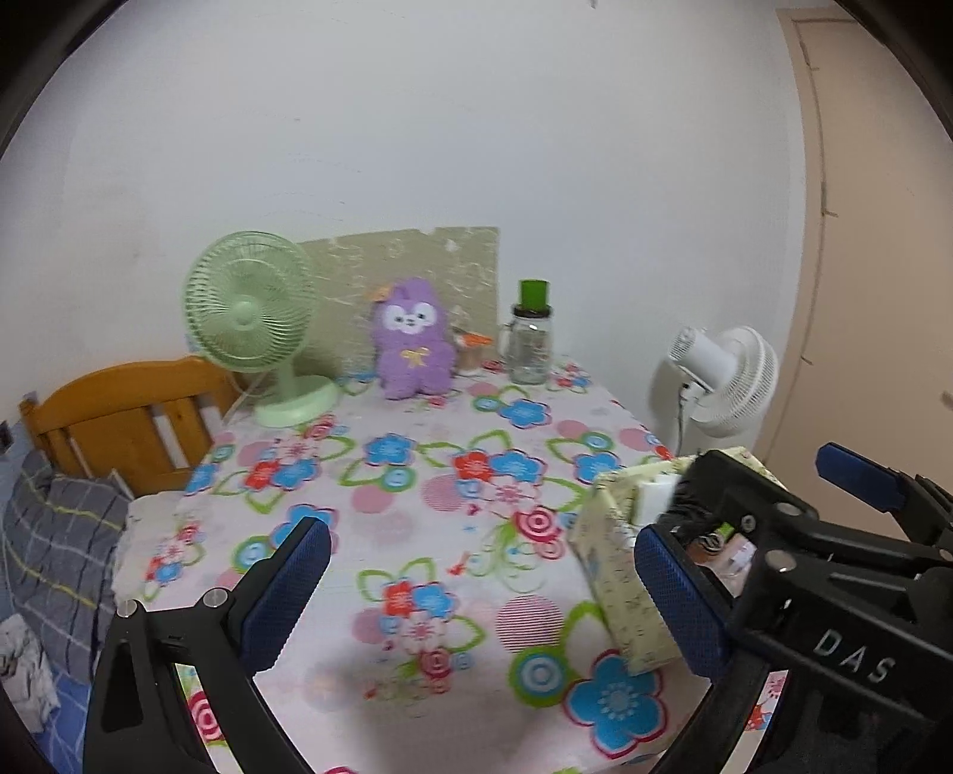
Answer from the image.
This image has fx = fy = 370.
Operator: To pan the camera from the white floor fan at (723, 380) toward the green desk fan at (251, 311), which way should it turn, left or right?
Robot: Left
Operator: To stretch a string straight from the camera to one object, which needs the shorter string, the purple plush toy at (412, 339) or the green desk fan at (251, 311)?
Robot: The green desk fan
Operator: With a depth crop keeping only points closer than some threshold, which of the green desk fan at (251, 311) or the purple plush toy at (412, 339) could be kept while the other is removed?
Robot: The green desk fan
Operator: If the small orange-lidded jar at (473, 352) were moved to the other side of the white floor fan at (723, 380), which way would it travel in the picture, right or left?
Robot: Right
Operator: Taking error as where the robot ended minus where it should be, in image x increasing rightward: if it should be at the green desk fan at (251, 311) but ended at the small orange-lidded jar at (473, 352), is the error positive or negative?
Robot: Positive
